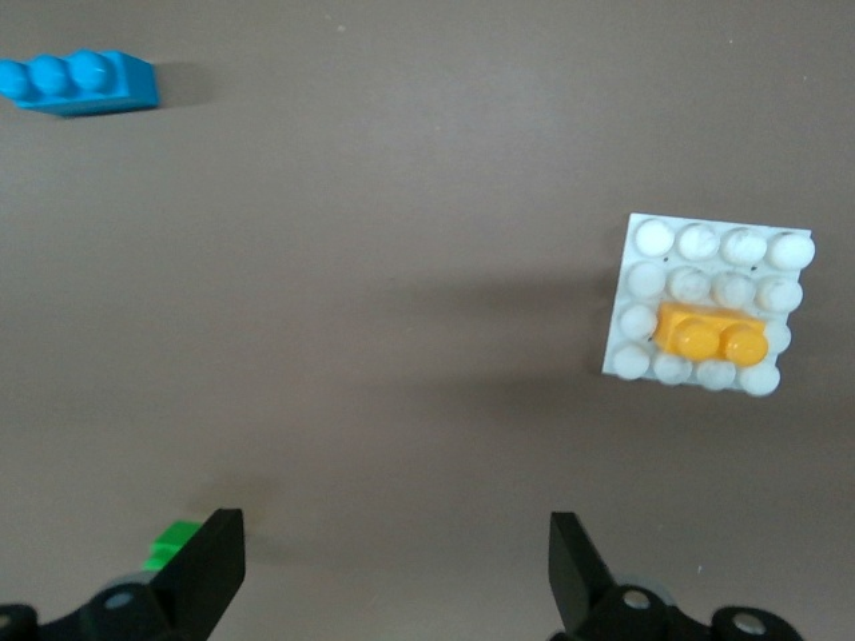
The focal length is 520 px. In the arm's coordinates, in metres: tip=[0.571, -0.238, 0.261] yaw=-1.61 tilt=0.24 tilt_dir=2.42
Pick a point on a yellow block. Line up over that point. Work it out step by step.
Yellow block: pixel (696, 333)
Going straight down, the gripper lands at: (469, 312)
Offset right in the image ≈ 0.157 m
Offset up in the image ≈ 0.004 m
Image right, in the arm's axes = (cos(yaw), sin(yaw)) = (cos(-1.61), sin(-1.61)) = (-0.039, -0.999)
Image up, in the arm's axes = (-sin(yaw), cos(yaw)) = (0.999, -0.039)
Move = offset right × image right + offset up × image up = 0.157 × (-0.039, -0.999) + 0.004 × (0.999, -0.039) = (-0.002, -0.157) m
New position = tip + move = (0.571, -0.238) + (-0.002, -0.157) = (0.569, -0.395) m
Distance to move = √((-0.002)² + (-0.157)²) = 0.157 m
Already lined up (within 0.02 m)? 0.157 ≥ 0.02, so no
